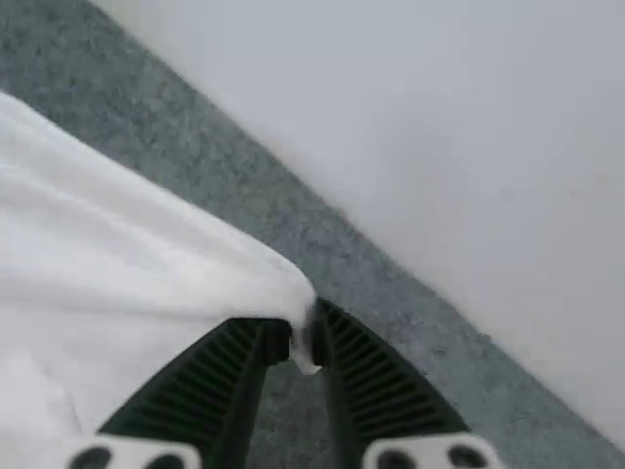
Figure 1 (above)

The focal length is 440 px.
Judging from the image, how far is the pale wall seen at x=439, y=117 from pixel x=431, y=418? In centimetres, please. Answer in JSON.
{"value_cm": 17}
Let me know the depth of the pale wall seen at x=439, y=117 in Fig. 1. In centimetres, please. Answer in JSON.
{"value_cm": 22}
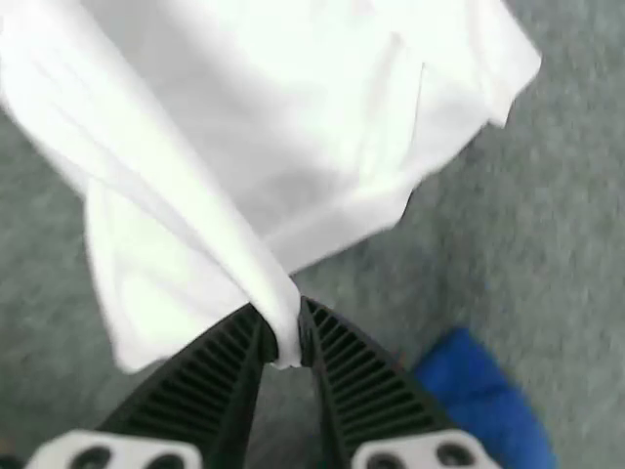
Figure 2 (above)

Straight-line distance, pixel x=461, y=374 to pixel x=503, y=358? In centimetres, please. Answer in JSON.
{"value_cm": 4}
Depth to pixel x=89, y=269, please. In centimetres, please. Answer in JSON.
{"value_cm": 21}
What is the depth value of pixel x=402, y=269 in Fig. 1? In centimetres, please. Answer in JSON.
{"value_cm": 30}
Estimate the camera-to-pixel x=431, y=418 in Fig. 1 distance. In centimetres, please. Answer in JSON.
{"value_cm": 8}
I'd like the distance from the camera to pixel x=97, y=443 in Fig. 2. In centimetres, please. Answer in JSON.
{"value_cm": 7}
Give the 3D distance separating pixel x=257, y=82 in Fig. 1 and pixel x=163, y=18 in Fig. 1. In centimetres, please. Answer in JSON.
{"value_cm": 6}
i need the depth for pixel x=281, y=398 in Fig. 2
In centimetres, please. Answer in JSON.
{"value_cm": 25}
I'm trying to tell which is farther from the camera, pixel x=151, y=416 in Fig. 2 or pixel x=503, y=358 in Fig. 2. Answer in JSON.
{"value": "pixel x=503, y=358 in Fig. 2"}
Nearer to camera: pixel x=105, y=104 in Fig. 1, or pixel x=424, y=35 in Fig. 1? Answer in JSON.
{"value": "pixel x=424, y=35 in Fig. 1"}
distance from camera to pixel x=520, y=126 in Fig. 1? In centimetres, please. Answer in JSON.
{"value_cm": 21}
